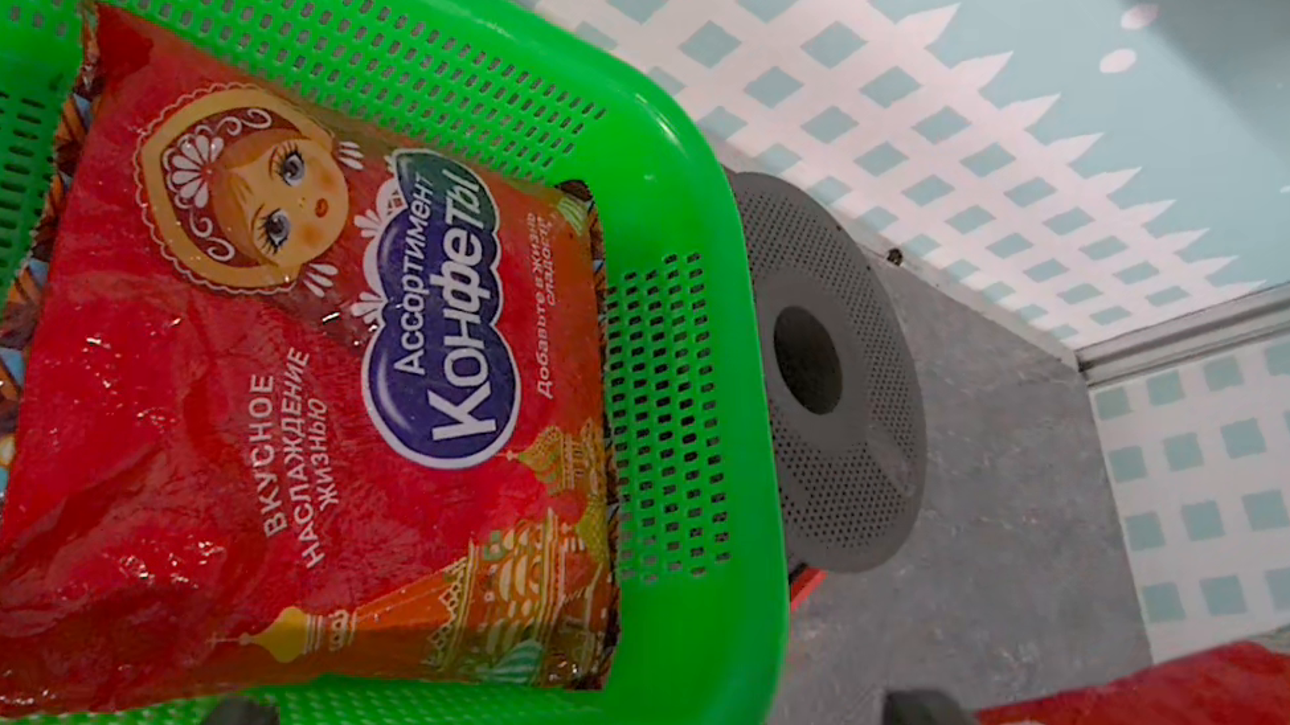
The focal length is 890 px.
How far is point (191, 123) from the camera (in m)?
0.310
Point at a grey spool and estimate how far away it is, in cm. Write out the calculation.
Position in the image: (834, 347)
Edge pixels: (813, 199), (868, 568)
Apparent size = sqrt((868 - 813)**2 + (568 - 199)**2) = 373 px
Real size ~ 18.8 cm
Depth = focal length * real size / apparent size = 890 * 18.8 / 373 = 44.9 cm
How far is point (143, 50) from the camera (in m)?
0.309
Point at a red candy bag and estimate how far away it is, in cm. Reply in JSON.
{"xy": [286, 479], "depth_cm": 28.8}
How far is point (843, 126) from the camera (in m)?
0.617
